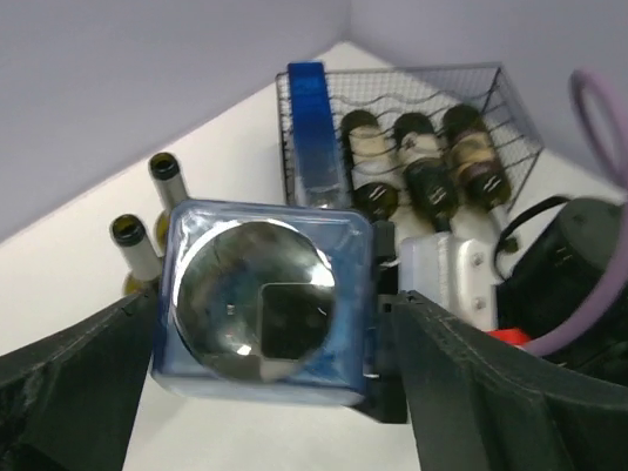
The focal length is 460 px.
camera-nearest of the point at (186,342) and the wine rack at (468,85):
the point at (186,342)
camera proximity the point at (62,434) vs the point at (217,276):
the point at (62,434)
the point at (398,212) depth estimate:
77.0 centimetres
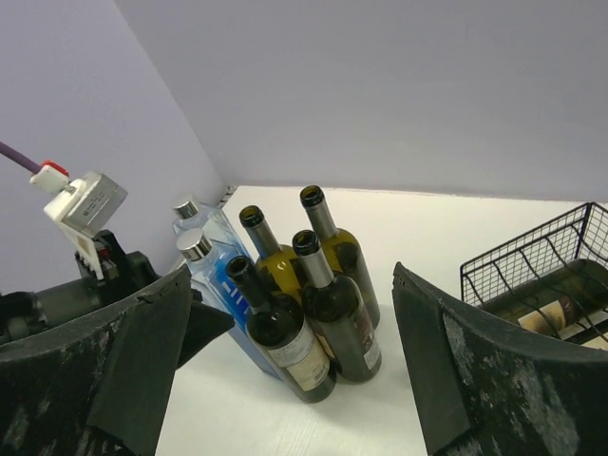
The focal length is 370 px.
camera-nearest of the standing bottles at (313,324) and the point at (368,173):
the standing bottles at (313,324)
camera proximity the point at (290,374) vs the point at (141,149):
the point at (290,374)
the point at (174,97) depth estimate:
90.2 centimetres
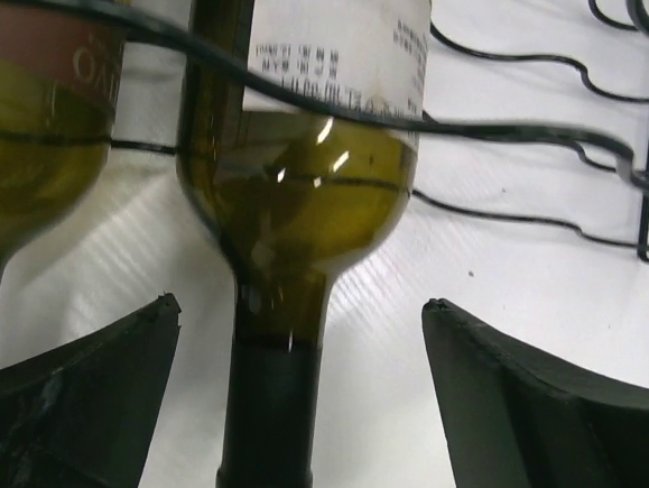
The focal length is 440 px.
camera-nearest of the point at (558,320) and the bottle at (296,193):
the bottle at (296,193)
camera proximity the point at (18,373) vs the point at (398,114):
the point at (18,373)
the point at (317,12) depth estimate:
10.2 centimetres
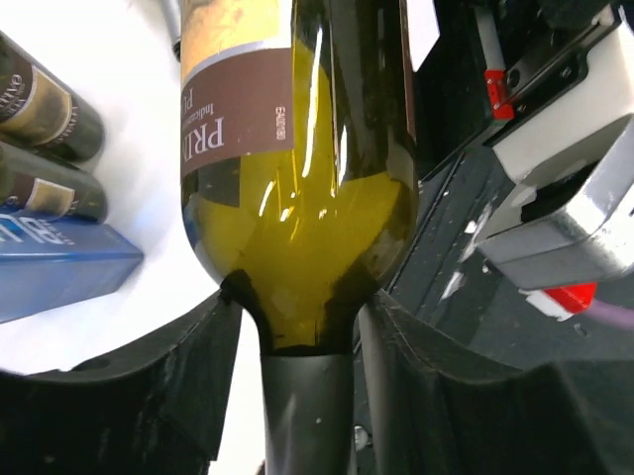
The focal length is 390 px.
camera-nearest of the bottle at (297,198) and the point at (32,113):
the bottle at (297,198)
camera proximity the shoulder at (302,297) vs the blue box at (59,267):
the shoulder
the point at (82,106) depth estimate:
38.8 centimetres
